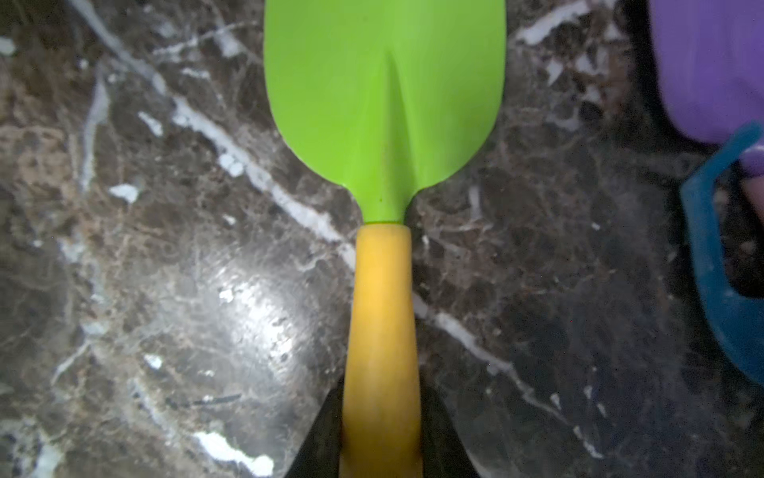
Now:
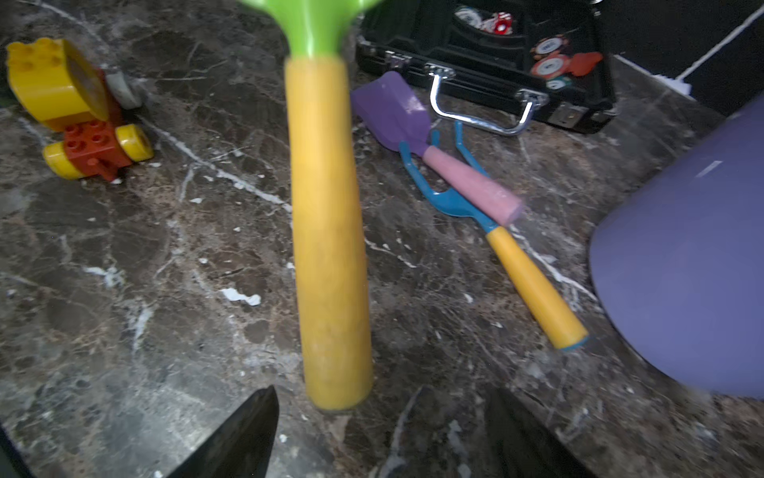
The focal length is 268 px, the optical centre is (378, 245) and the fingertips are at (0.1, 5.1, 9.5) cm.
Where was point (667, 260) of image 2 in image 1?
out of view
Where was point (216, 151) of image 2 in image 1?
[167, 24]
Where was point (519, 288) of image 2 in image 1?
out of view
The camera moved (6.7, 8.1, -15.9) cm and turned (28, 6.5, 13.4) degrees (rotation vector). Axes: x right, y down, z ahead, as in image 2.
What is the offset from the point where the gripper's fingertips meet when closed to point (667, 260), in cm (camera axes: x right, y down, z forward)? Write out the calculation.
Match in image 1: out of view, so can't triangulate
Estimated depth: about 17.4 cm
Right of the camera: about 18.9 cm
Down from the camera: about 0.9 cm
From the fingertips = (right, down, depth) - fingertips = (18.9, 0.9, 17.4) - (0.1, 5.1, 9.5) = (18.8, -4.2, 7.9) cm
Between the fingers? no
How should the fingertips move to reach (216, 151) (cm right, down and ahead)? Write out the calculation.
Match in image 1: (167, 24)
Lens distortion: small
Corrected for the turn = (167, 24) rotated by (-28, -6.5, -13.4) degrees = (134, 227)
Parallax in x = 134 - 216 = -82 px
Pixels from centre = 134 - 378 = -244 px
Depth = (focal length * move right - pixels from centre * move ahead) / parallax = (268 * 6.7 - (-244) * (-15.9)) / (-82) = (1795.6 - 3879.6) / (-82) = -2084 / (-82) = 25.4 cm
Right of the camera: about -15.4 cm
Down from the camera: about -8.4 cm
From the fingertips = (right, down, depth) - fingertips = (-15.4, -8.4, 25.4) - (0.1, 5.1, 9.5) = (-15.5, -13.5, 15.9) cm
Between the fingers? no
